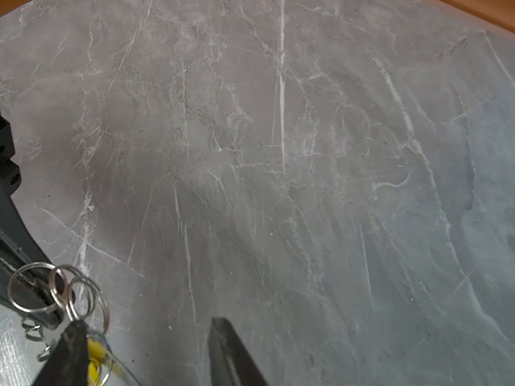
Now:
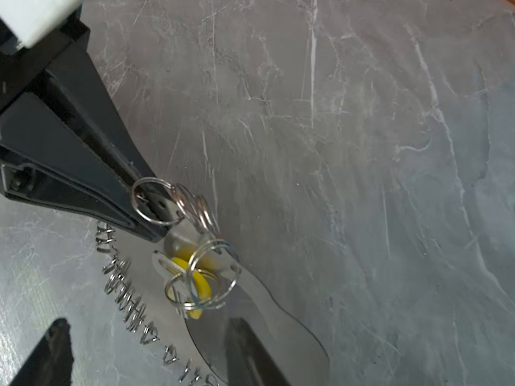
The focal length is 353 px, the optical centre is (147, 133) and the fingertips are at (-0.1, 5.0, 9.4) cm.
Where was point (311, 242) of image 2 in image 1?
[287, 296]
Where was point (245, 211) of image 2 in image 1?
[218, 267]
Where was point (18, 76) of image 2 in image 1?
out of view
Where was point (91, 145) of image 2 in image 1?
out of view
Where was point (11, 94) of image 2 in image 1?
out of view
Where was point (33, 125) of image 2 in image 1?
out of view
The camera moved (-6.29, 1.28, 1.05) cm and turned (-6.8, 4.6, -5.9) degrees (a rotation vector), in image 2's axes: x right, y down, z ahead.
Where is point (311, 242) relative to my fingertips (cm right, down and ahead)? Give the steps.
In image 1: (287, 296)
Lens distortion: small
With the camera's turn undone = (287, 296) rotated by (6.8, -4.6, 5.9) degrees = (236, 255)
Shift in x = 236 − 311 = -75 px
Pixels from centre = 236 − 147 = 89 px
Depth = (focal length × move right − pixels from centre × move ahead) ÷ shift = (353 × (-6.29) − 89 × 1.05) ÷ (-75) = (-2220.37 − 93.45) ÷ (-75) = -2313.82 ÷ (-75) = 30.9 cm
Right of the camera ≈ 14.3 cm
Down from the camera ≈ 9.0 cm
Offset = (right, down, depth) − fingertips = (14.3, 9.0, 30.9) − (-0.1, 5.0, 9.4) = (14.4, 4.0, 21.5) cm
Between the fingers? no
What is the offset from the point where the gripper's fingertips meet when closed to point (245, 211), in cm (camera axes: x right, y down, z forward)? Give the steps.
In image 1: (218, 267)
Lens distortion: small
With the camera's turn undone = (218, 267) rotated by (6.8, -4.6, 5.9) degrees = (176, 225)
Shift in x = 176 − 245 = -69 px
Pixels from centre = 176 − 147 = 29 px
Depth = (focal length × move right − pixels from centre × move ahead) ÷ shift = (353 × (-6.29) − 29 × 1.05) ÷ (-69) = (-2220.37 − 30.45) ÷ (-69) = -2250.82 ÷ (-69) = 32.6 cm
Right of the camera ≈ 9.0 cm
Down from the camera ≈ 6.8 cm
Offset = (right, down, depth) − fingertips = (9.0, 6.8, 32.6) − (-0.1, 5.0, 9.4) = (9.1, 1.8, 23.2) cm
Between the fingers? no
